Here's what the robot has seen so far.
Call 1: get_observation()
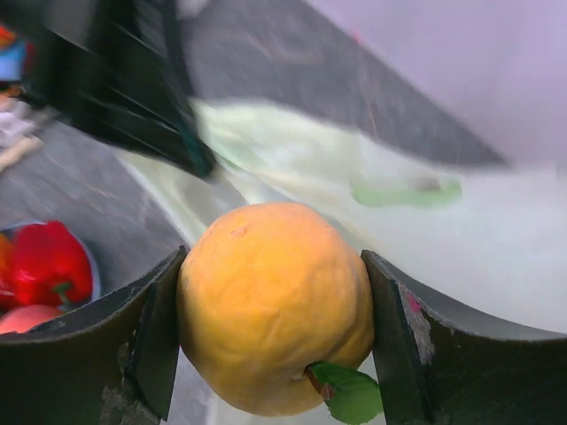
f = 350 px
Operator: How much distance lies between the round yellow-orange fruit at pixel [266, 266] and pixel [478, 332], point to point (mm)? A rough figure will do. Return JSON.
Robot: {"value_mm": 62}
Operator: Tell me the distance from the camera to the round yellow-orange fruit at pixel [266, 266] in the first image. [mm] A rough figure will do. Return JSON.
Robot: {"value_mm": 111}
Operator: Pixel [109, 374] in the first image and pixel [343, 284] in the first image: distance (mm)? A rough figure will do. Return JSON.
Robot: {"value_mm": 72}
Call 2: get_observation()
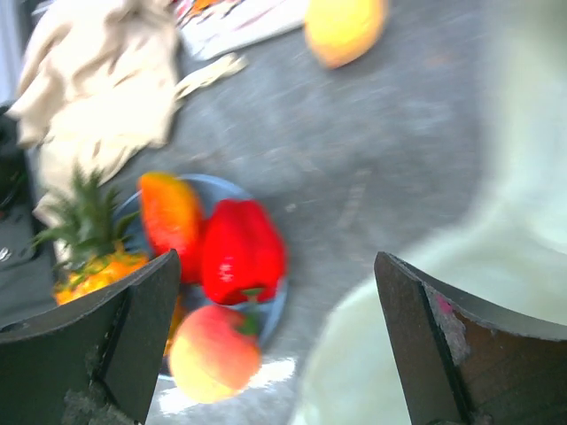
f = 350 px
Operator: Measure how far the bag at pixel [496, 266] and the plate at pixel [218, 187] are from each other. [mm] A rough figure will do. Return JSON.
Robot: {"value_mm": 278}
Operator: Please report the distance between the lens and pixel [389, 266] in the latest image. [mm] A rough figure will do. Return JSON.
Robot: {"value_mm": 132}
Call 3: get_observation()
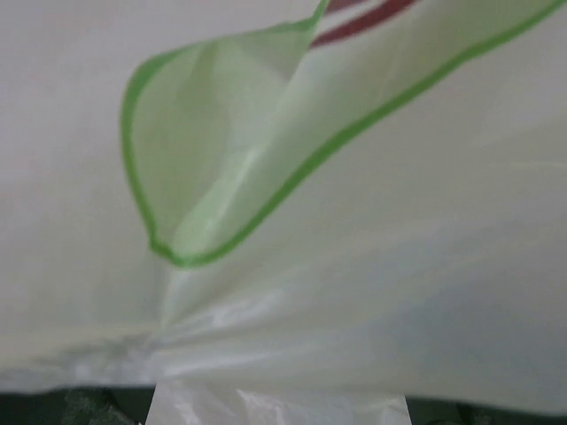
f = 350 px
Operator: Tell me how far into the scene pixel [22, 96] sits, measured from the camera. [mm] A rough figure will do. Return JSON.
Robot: {"value_mm": 308}
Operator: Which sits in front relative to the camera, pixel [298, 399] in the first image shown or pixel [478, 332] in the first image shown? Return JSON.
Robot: {"value": "pixel [478, 332] in the first image shown"}
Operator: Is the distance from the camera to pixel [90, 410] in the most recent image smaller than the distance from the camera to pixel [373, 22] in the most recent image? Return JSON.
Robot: {"value": true}
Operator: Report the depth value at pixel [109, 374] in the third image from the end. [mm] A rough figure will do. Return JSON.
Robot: {"value_mm": 76}
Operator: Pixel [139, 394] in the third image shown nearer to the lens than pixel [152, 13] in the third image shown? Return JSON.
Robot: {"value": true}
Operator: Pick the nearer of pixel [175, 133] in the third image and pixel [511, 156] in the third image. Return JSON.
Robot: {"value": "pixel [511, 156] in the third image"}
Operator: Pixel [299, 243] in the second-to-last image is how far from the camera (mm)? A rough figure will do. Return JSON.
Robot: {"value_mm": 356}
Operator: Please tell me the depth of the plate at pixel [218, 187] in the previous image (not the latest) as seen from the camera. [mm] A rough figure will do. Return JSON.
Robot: {"value_mm": 348}
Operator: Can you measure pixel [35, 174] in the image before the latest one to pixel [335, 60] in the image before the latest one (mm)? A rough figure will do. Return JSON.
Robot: {"value_mm": 369}
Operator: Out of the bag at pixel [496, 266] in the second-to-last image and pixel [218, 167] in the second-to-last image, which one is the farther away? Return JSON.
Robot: {"value": "pixel [218, 167] in the second-to-last image"}
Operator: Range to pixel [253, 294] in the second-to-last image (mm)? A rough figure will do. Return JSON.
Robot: {"value_mm": 298}
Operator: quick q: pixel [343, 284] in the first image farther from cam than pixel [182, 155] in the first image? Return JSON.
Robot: {"value": false}
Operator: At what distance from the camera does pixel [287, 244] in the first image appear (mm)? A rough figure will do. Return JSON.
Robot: {"value_mm": 117}
